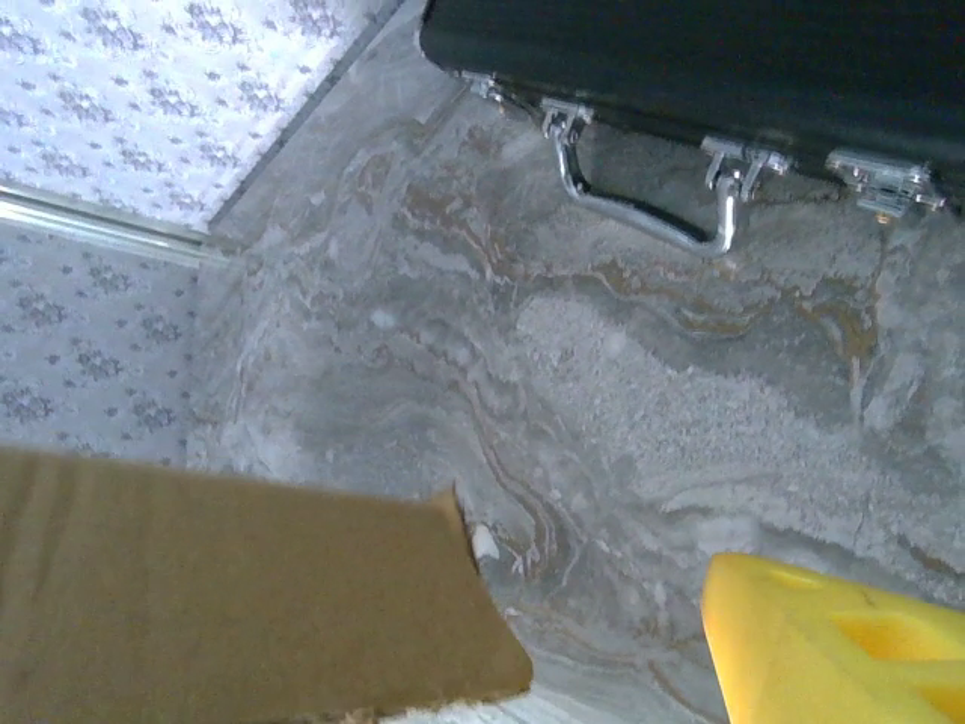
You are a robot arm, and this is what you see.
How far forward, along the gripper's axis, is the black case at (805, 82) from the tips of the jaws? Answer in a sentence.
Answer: Along the gripper's pointing direction, the black case at (805, 82) lies ahead of the fingertips by 9.9 cm.
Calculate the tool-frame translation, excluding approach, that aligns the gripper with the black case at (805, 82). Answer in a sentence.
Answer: To center the black case at (805, 82) on the tool axis, the gripper moves 8.3 cm right and 7.3 cm up.
